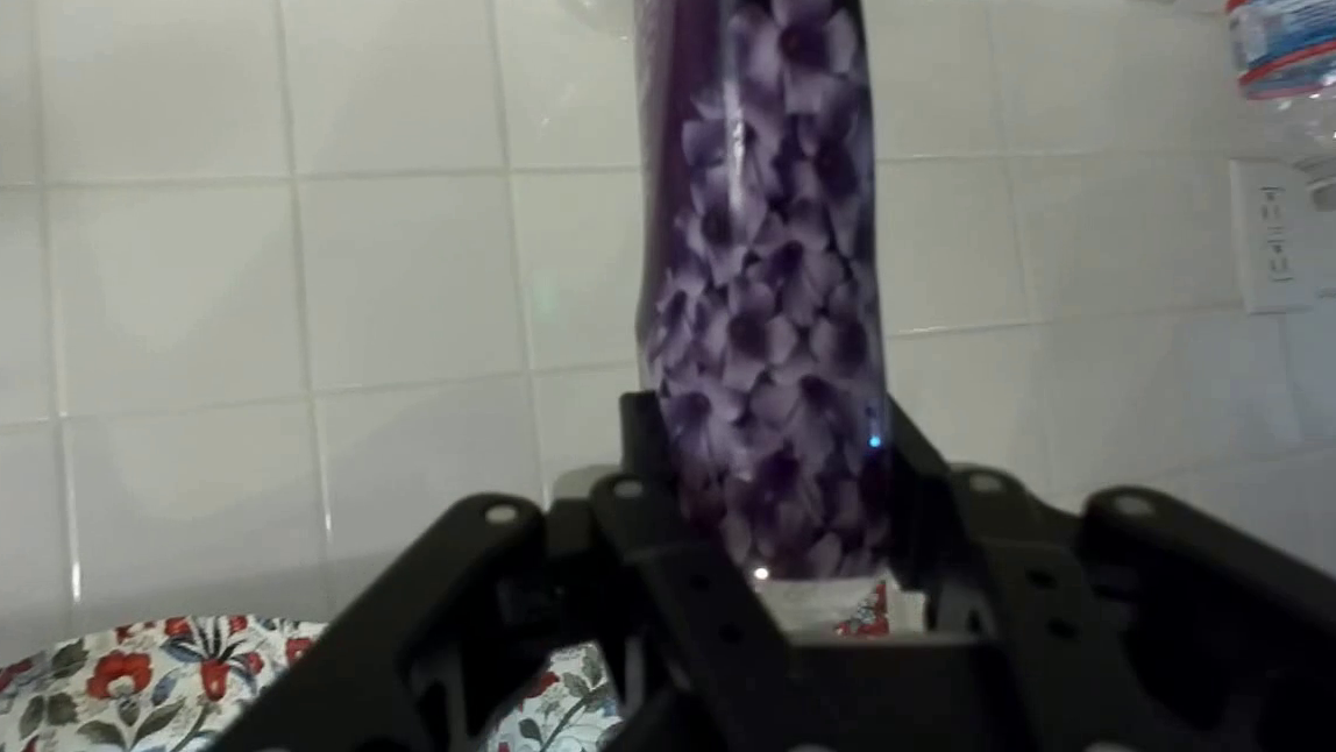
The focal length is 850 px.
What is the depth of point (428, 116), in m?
0.451
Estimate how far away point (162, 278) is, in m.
0.411
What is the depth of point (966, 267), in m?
0.543
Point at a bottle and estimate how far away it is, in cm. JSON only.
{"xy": [766, 204], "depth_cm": 13.5}
